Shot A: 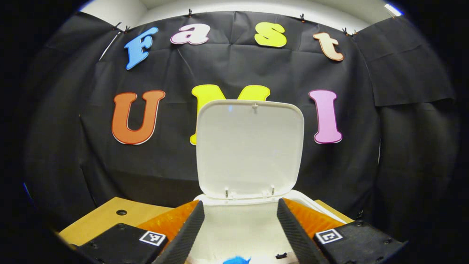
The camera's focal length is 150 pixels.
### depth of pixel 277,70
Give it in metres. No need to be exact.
about 0.63 m

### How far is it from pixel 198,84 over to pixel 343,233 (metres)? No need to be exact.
about 0.67 m

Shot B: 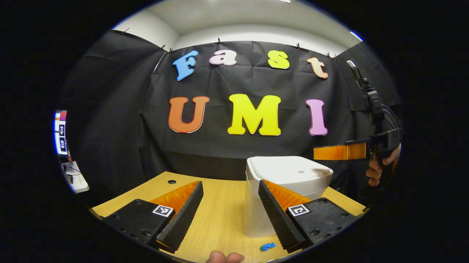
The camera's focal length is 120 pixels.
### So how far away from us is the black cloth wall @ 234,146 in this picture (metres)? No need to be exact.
about 0.72 m

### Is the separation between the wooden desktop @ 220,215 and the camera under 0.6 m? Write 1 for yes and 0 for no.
1

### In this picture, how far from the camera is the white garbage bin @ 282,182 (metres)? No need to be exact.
about 0.17 m

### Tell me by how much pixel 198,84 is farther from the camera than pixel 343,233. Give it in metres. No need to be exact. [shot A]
about 0.56 m

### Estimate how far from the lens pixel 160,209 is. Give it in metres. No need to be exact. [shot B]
about 0.06 m

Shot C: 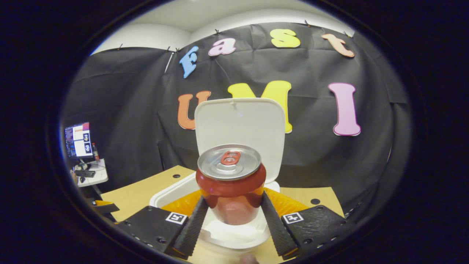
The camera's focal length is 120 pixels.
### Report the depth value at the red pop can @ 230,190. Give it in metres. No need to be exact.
about 0.08 m

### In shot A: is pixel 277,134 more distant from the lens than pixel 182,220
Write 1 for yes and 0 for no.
1

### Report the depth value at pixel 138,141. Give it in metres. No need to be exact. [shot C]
about 0.76 m

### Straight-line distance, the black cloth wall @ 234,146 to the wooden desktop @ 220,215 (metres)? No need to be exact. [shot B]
about 0.47 m

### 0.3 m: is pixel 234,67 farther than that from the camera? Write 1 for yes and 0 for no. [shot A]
1

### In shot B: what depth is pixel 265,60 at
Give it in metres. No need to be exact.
about 0.72 m

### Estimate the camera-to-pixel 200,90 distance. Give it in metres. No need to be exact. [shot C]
about 0.71 m

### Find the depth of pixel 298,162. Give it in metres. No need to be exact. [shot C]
about 0.50 m

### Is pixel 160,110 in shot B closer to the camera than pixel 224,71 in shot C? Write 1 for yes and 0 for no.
0

